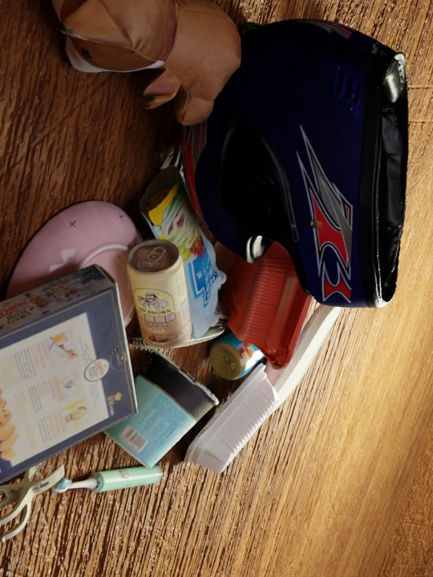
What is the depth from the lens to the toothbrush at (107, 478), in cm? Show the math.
Edge pixels: (52, 489), (162, 471)
Actual span parallel to the image plane ≈ 14.5 cm
Apparent span = √((162 − 52)² + (489 − 471)²) = 111 px
Focal length ≈ 740 px
Distance = focal length × actual span ÷ apparent span = 740 × 14.5 ÷ 111 = 96.7 cm
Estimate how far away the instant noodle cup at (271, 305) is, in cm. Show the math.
Edge pixels: (275, 242), (276, 368)
Actual span parallel to the image plane ≈ 17.1 cm
Apparent span = √((276 − 275)² + (368 − 242)²) = 126 px
Distance = focal length × actual span ÷ apparent span = 740 × 17.1 ÷ 126 = 100.4 cm
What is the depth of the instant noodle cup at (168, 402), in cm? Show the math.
Edge pixels: (188, 373), (125, 452)
Actual span parallel to the image plane ≈ 12.7 cm
Apparent span = √((188 − 125)² + (452 − 373)²) = 101 px
Distance = focal length × actual span ÷ apparent span = 740 × 12.7 ÷ 101 = 93.0 cm
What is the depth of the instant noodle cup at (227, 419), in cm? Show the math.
Edge pixels: (265, 366), (186, 461)
Actual span parallel to the image plane ≈ 19.0 cm
Apparent span = √((265 − 186)² + (461 − 366)²) = 124 px
Distance = focal length × actual span ÷ apparent span = 740 × 19.0 ÷ 124 = 113.4 cm
